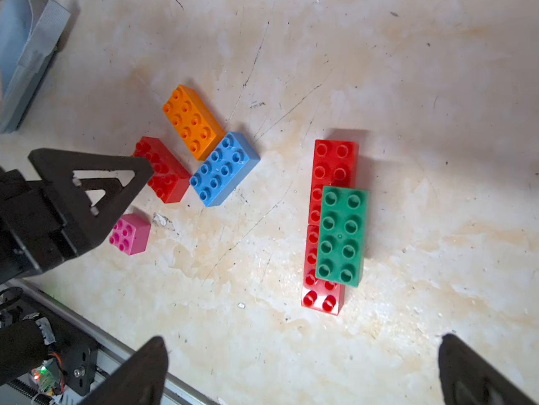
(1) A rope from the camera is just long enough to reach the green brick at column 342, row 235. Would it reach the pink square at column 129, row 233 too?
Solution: no
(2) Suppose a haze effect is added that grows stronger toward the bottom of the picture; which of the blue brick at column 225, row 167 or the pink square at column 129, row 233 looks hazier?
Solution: the pink square
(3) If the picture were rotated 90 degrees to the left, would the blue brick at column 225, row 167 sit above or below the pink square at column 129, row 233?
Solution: above
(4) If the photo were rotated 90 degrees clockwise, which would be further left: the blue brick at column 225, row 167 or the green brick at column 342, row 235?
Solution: the green brick
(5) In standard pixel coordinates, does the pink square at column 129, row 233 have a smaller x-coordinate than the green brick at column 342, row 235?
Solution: yes
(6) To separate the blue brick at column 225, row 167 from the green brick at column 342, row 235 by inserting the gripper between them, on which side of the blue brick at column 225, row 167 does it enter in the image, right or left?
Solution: right
